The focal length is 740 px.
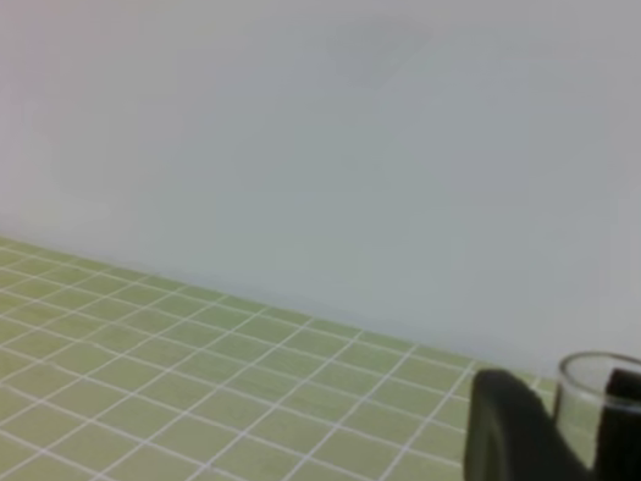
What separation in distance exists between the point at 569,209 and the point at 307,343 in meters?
0.218

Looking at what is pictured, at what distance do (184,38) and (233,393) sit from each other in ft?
1.005

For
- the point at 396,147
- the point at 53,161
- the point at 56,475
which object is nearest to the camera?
the point at 56,475

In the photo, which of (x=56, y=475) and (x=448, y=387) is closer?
(x=56, y=475)

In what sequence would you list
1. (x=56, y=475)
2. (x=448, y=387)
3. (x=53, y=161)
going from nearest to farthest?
1. (x=56, y=475)
2. (x=448, y=387)
3. (x=53, y=161)

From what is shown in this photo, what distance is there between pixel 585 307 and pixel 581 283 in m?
0.017

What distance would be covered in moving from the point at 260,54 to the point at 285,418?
0.291 m

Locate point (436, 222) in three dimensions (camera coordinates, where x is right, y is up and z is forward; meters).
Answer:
(0.088, 0.013, 0.570)

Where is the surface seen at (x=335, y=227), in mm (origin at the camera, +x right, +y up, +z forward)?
(12, 11, 613)

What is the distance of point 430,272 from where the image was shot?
1.916 ft

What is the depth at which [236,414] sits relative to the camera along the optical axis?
48.8cm

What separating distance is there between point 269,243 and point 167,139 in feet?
0.442

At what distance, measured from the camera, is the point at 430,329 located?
0.597 meters

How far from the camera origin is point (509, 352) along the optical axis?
57.0cm

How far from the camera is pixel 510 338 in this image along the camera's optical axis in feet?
1.862

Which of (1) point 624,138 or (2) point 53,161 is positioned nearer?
(1) point 624,138

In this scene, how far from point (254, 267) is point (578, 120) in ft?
0.978

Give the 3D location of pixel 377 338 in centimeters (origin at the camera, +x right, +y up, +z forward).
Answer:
(4.6, -8.0, 60.2)

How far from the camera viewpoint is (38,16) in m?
0.704

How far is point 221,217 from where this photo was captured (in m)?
0.668

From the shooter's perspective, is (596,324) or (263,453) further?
(596,324)

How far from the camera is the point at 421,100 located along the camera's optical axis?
0.548 metres

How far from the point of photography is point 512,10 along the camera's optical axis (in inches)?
19.78
